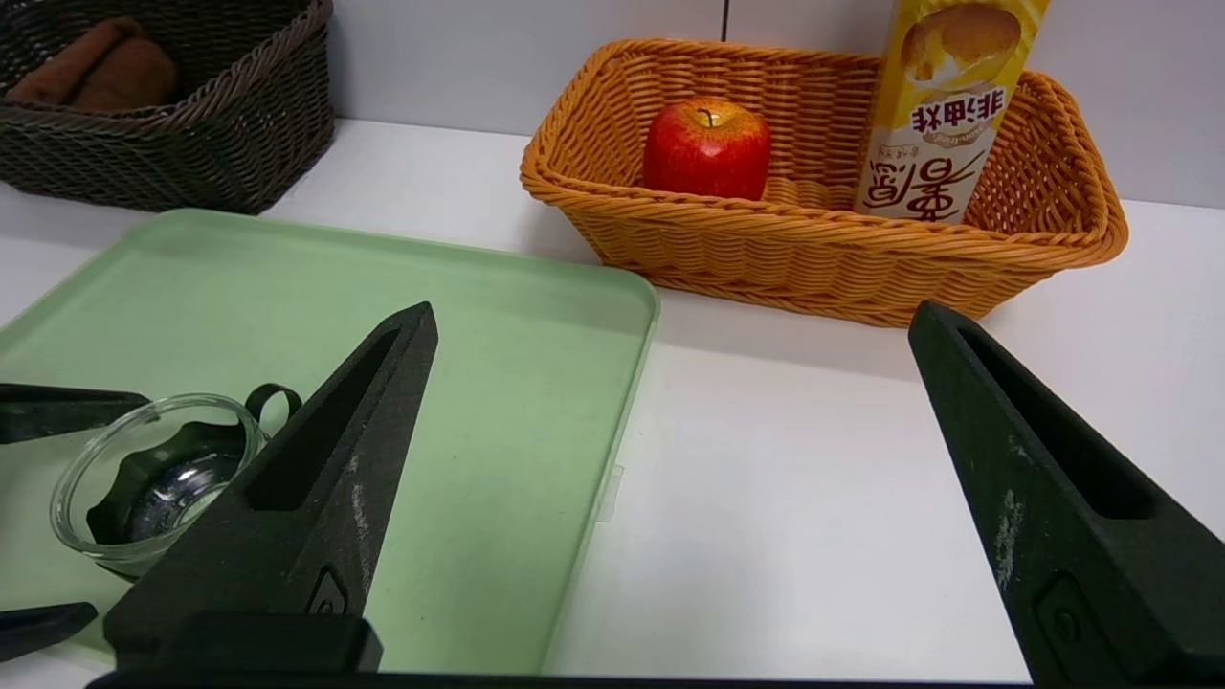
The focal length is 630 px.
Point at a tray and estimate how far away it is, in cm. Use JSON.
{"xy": [227, 302], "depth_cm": 40.3}
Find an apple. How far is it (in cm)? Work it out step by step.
Position in the image: (708, 137)
Edges: (647, 140), (770, 152)
Apparent size = √((770 − 647)² + (152 − 140)²) = 124 px
Actual size ≈ 7.4 cm
Distance = focal length × actual size ÷ apparent size = 630 × 7.4 ÷ 124 = 37.6 cm
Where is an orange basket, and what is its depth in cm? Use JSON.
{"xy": [785, 252], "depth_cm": 33.0}
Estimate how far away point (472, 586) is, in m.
0.27
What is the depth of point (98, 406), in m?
0.31
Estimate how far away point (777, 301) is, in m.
0.38
